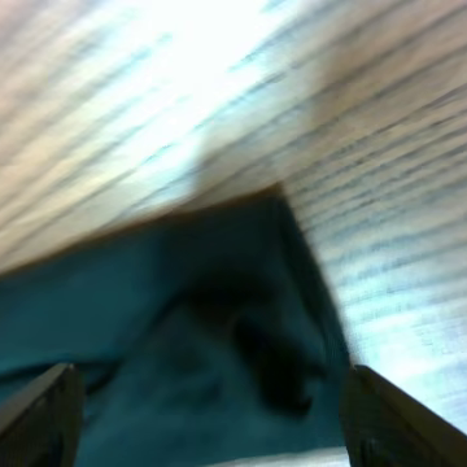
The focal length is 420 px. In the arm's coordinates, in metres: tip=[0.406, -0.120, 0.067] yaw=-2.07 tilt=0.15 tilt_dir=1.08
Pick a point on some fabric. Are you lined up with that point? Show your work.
Fabric: at (88, 310)
Spot straight below the gripper: (238, 249)
Offset right in the image ≈ -0.062 m
Offset up in the image ≈ -0.035 m
Image right, in the arm's axes = (cos(yaw), sin(yaw)) = (cos(-2.07), sin(-2.07)) = (-0.479, -0.878)
Image up, in the arm's axes = (-sin(yaw), cos(yaw)) = (0.878, -0.479)
Move = offset right × image right + offset up × image up = -0.062 × (-0.479, -0.878) + (-0.035) × (0.878, -0.479) = (-0.001, 0.071) m
Goal = tip + move = (0.406, -0.120) + (-0.001, 0.071) = (0.405, -0.049) m
Length of the move = √((-0.001)² + 0.071²) = 0.071 m
Lined up (within 0.02 m)? 0.071 ≥ 0.02, so no
